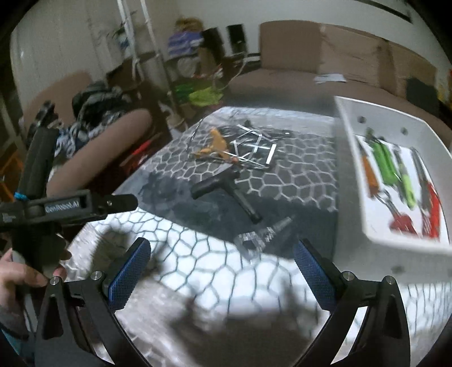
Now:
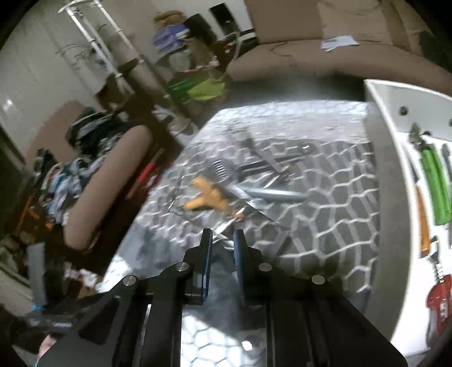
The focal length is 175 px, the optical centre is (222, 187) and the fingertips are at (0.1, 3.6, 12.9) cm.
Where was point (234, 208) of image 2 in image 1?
[234, 157]
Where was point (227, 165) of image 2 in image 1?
[232, 130]
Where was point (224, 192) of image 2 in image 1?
[228, 145]
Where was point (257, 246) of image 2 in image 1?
[250, 179]
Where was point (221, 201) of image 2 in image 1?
[226, 149]
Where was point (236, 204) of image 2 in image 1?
[235, 156]
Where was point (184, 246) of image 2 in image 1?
[190, 181]
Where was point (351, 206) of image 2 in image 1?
[316, 165]
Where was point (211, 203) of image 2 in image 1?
[219, 149]
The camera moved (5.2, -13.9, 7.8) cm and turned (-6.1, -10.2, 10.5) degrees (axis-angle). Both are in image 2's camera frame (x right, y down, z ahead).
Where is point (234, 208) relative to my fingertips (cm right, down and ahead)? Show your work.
Match in image 1: (234, 157)
Lens distortion: small
Corrected for the turn = (234, 157) rotated by (6.1, 10.2, -10.5) degrees = (259, 132)
Parallax in y = 132 - 208 = -76 px
Pixels from centre = 132 - 187 = -55 px
Depth = (focal length · move down - pixels from centre · move ahead) / parallax = (175 · (-13.9) - (-55) · 7.8) / (-76) = (-2432.5 - (-429)) / (-76) = -2003.5 / (-76) = 26.4 cm
Right of the camera ≈ 2.0 cm
Down from the camera ≈ 3.2 cm
Offset = (right, down, depth) - fingertips = (2.0, 3.2, 26.4) - (0.1, 3.6, 12.9) = (1.9, -0.4, 13.5) cm
Between the fingers? no
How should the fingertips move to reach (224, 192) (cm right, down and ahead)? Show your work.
Match in image 1: (228, 145)
Lens distortion: small
Corrected for the turn = (228, 145) rotated by (6.1, 10.2, -10.5) degrees = (250, 120)
Parallax in y = 120 - 192 = -72 px
Pixels from centre = 120 - 187 = -67 px
Depth = (focal length · move down - pixels from centre · move ahead) / parallax = (175 · (-13.9) - (-67) · 7.8) / (-72) = (-2432.5 - (-522.6)) / (-72) = -1909.9 / (-72) = 26.5 cm
Right of the camera = (x - centre x) · depth / focal length = (224 - 222) · 26.5 / 175 = 0.3 cm
Down from the camera = (y - centre y) · depth / focal length = (192 - 187) · 26.5 / 175 = 0.8 cm
Offset = (right, down, depth) - fingertips = (0.3, 0.8, 26.5) - (0.1, 3.6, 12.9) = (0.2, -2.8, 13.6) cm
Between the fingers? no
